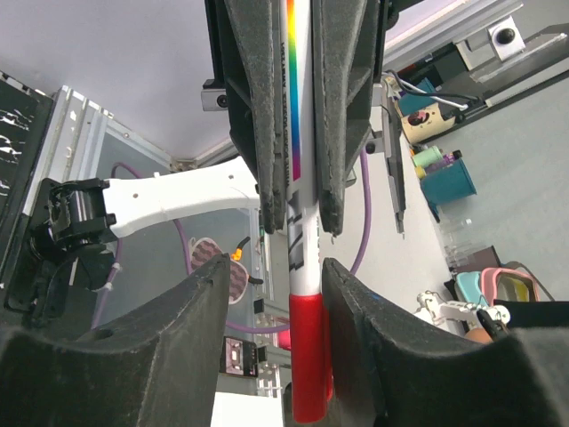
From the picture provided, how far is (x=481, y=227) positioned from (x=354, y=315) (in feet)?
8.635

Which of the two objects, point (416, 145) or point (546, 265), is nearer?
point (546, 265)

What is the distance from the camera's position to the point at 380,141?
85.4 cm

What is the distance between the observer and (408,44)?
0.620m

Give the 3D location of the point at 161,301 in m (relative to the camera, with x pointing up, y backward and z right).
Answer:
(-0.022, -0.095, -0.031)

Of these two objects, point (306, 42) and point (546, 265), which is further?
point (546, 265)

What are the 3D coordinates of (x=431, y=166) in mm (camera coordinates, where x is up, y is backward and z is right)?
(313, -2591, 988)

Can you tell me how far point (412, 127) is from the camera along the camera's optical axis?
108.71 inches

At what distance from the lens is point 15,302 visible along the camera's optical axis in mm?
467

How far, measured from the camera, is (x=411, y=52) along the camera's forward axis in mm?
629

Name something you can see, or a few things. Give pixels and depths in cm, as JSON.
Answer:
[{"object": "marker", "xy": [293, 253], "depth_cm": 11.9}]

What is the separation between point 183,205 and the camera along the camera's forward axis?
475mm

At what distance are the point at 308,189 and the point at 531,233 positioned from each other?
8.487 feet

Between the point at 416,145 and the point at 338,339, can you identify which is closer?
the point at 338,339

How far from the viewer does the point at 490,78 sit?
570mm

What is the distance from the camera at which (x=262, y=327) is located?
2.789 feet

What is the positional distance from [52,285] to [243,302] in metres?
0.406

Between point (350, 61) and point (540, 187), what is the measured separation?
2.684 m
